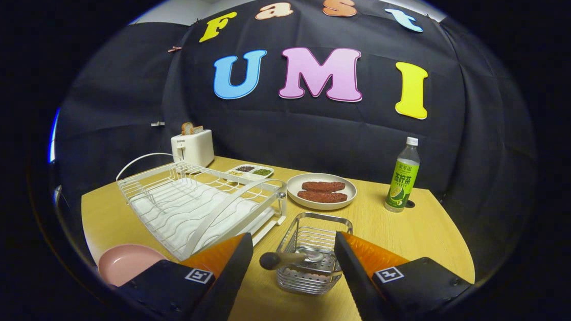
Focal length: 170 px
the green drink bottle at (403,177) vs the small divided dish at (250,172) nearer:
green drink bottle
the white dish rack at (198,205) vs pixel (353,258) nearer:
pixel (353,258)
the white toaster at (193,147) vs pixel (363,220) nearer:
pixel (363,220)
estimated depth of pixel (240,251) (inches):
4
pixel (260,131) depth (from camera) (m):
0.73
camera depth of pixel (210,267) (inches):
3
